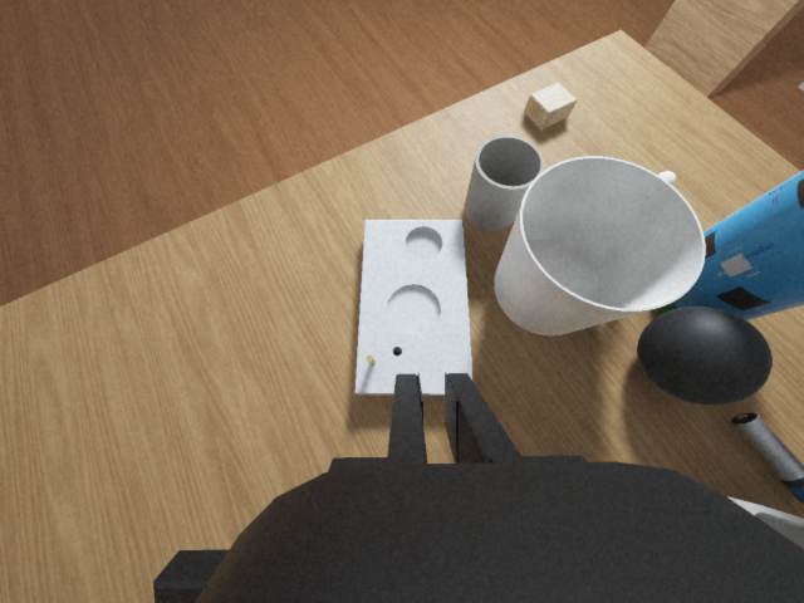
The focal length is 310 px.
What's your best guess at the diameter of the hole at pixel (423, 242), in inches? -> 1.1
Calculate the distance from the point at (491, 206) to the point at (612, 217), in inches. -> 3.0
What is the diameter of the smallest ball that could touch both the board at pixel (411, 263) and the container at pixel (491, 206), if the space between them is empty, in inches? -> 0.5
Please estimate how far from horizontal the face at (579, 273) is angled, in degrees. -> 0
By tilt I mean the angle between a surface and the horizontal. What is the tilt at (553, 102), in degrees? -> 1
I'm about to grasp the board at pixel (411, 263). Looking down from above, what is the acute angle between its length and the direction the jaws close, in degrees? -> 89
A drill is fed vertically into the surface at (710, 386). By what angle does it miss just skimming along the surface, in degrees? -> 34
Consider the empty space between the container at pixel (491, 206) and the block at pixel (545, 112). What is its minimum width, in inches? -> 3.1
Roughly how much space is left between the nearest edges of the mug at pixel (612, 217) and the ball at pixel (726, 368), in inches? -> 0.9
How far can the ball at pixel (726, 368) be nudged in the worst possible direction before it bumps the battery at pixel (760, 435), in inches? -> 0.9
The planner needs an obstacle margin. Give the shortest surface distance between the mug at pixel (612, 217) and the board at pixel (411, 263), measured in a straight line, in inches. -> 0.9
